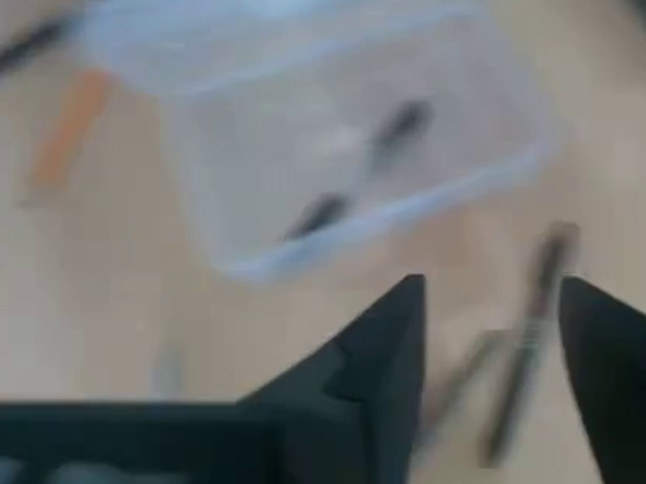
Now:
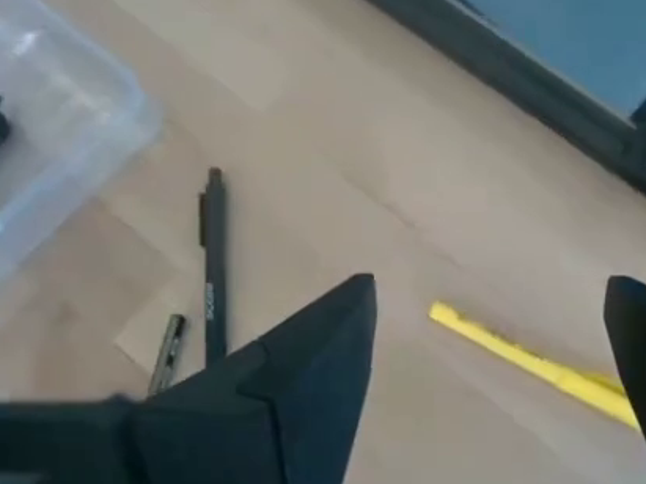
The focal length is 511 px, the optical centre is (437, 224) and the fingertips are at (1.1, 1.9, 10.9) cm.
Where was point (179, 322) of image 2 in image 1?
[492, 339]
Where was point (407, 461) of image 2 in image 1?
out of view
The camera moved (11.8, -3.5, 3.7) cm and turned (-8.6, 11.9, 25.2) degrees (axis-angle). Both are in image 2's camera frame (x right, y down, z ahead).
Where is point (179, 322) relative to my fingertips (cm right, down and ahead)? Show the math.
In image 1: (492, 339)
Lens distortion: small
Corrected for the turn = (492, 339) rotated by (8.6, -11.9, -25.2) degrees = (415, 251)
Shift in x = 415 - 179 = 236 px
Pixels from centre = 415 - 437 = -22 px
Depth = (focal length × move right - pixels from centre × move ahead) / shift = (511 × 11.8 - (-22) × 3.7) / 236 = (6029.8 - (-81.4)) / 236 = 6111.2 / 236 = 25.9 cm
Right of the camera = (x - centre x) × depth / focal length = (179 - 437) × 25.9 / 511 = -13.1 cm
Down from the camera = (y - centre y) × depth / focal length = (322 - 224) × 25.9 / 511 = 5.0 cm
From the fingertips = (right, down, depth) - fingertips = (-13.1, 5.0, 25.9) - (1.1, 1.9, 10.9) = (-14.2, 3.1, 15.0) cm
Between the fingers? no
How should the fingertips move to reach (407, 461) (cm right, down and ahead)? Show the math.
In image 1: out of view, so can't triangulate
Estimated depth ≈ 25.1 cm
Right of the camera = (x - centre x) × depth / focal length = (407 - 437) × 25.1 / 511 = -1.5 cm
Down from the camera = (y - centre y) × depth / focal length = (461 - 224) × 25.1 / 511 = 11.6 cm
From the fingertips = (right, down, depth) - fingertips = (-1.5, 11.6, 25.1) - (1.1, 1.9, 10.9) = (-2.6, 9.7, 14.2) cm
Between the fingers? no
